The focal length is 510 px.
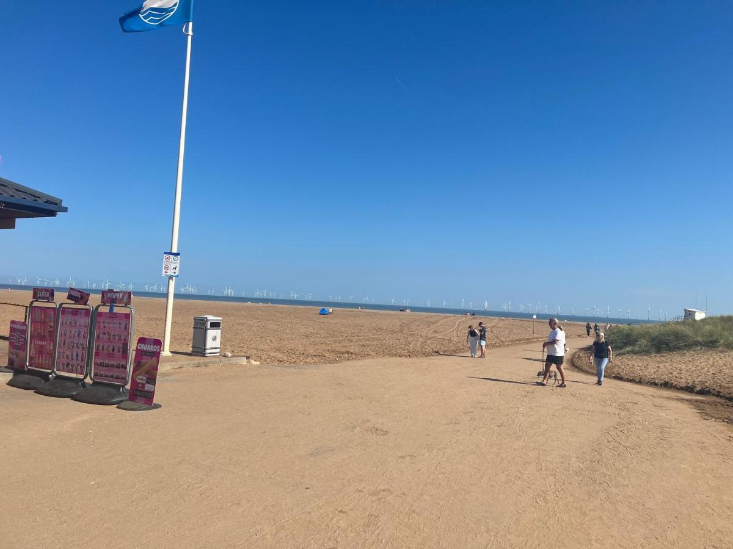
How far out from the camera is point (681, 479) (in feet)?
19.6

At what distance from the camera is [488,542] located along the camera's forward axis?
13.4ft

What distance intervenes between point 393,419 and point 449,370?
25.3ft

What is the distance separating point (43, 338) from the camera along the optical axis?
9.35 metres

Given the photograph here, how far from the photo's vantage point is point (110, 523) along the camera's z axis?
160 inches

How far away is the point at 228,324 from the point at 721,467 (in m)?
29.8

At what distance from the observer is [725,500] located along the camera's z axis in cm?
536

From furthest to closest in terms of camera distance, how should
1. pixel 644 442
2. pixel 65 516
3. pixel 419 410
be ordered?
pixel 419 410, pixel 644 442, pixel 65 516

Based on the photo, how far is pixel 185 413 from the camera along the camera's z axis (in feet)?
26.1

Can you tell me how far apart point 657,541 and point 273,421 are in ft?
17.2

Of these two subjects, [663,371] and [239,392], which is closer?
[239,392]

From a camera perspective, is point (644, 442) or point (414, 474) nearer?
point (414, 474)

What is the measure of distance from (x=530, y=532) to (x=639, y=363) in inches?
744

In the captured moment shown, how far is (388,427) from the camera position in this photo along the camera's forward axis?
776 centimetres

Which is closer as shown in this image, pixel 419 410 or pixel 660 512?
pixel 660 512

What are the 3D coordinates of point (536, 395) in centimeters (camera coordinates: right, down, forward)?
(386, 276, 1152)

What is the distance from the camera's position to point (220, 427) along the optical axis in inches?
284

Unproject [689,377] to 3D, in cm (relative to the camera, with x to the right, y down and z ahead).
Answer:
(1037, 332, 1620)

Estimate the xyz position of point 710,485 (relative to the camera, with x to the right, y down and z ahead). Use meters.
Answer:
(3.97, 2.44, 5.82)

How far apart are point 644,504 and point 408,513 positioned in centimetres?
249

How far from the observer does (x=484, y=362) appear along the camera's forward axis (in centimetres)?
1881

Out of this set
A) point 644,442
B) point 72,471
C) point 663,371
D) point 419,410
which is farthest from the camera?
point 663,371

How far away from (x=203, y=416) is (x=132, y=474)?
2.63m
